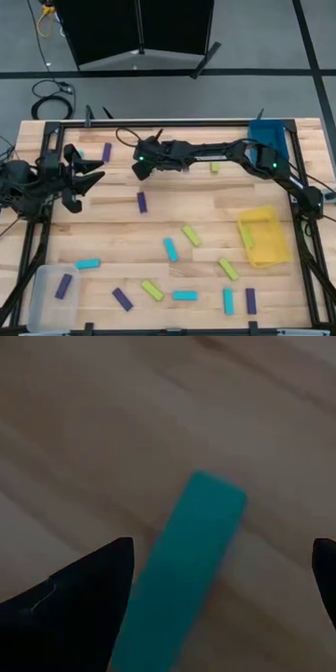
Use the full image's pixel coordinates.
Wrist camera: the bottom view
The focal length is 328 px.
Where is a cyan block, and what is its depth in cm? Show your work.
Location: (177, 574)
Edges: (145, 565), (207, 595)
Size in the image = √((207 − 145)² + (595 − 565)²) = 69 px
Physical size ≈ 2.6 cm
Distance from the camera = focal length × physical size / size in the image = 328 × 2.6 / 69 = 12.4 cm
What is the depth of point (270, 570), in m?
0.130
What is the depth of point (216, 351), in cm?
15.7
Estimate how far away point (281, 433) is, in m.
0.146
